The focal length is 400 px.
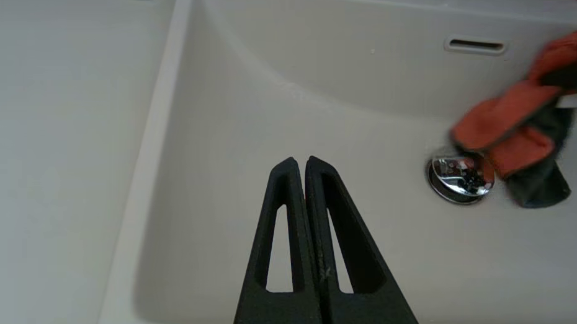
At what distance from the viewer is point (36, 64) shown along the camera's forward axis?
36.8cm

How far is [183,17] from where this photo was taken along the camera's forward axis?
0.343m

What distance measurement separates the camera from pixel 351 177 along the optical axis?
1.396ft

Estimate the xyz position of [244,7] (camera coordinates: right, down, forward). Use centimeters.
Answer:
(-4.4, -15.2, 40.3)

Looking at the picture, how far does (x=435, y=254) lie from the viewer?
15.36 inches

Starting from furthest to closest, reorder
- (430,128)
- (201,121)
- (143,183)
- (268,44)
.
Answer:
(430,128) → (268,44) → (201,121) → (143,183)

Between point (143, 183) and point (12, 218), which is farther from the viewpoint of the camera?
point (12, 218)

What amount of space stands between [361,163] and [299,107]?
0.093 meters

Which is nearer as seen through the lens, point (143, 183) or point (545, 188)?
point (143, 183)

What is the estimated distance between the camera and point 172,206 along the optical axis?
0.864 feet

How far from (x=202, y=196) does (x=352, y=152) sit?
0.626 feet

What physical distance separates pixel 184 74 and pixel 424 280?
0.925 feet

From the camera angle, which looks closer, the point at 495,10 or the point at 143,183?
the point at 143,183

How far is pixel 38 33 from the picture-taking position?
393 millimetres

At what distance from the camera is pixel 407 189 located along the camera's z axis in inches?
16.96

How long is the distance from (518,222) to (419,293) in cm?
14.3

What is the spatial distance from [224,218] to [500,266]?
0.272 meters

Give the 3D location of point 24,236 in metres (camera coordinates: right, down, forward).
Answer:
(-0.191, 0.054, 0.274)

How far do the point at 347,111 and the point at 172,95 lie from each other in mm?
241

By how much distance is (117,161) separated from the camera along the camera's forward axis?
0.322 metres

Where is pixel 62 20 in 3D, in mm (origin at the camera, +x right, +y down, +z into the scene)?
(-234, -147, 409)

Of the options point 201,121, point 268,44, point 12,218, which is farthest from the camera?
point 268,44

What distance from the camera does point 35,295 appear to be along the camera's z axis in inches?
9.90
